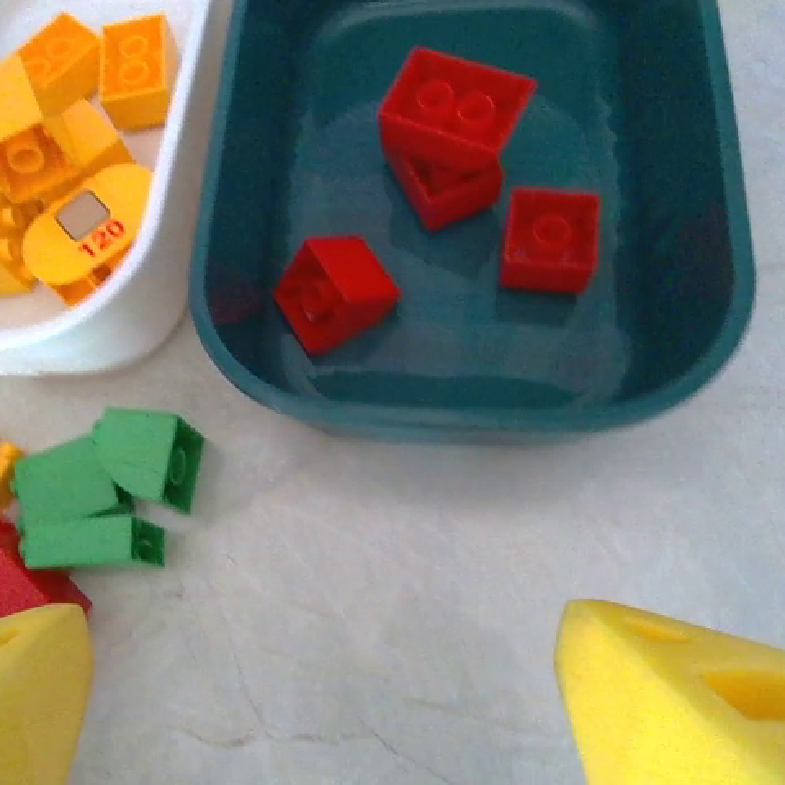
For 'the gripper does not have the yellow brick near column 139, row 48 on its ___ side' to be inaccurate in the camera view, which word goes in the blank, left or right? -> Left
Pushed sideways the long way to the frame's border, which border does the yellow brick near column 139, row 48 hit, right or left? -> Right
